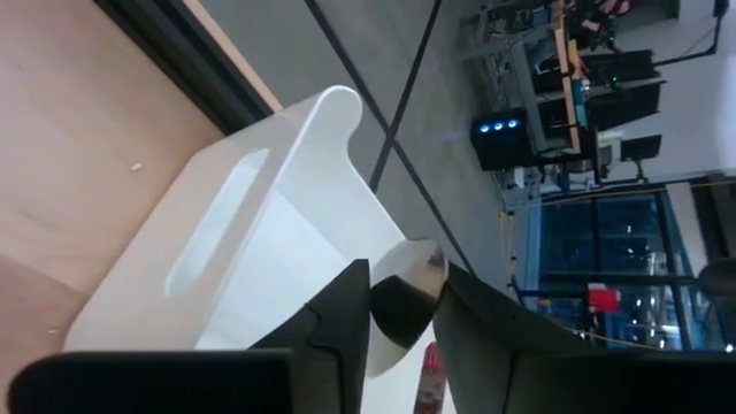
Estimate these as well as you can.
Need depth of the spot at pixel x=544, y=205 from the camera.
=> 17.7 ft
how far past the spot at pixel x=28, y=309 is the spot at pixel x=376, y=105, depth-wise
=> 6.5 ft
Where along the depth axis is the spot at pixel x=584, y=205, counting from the camera?
=> 16.9 ft
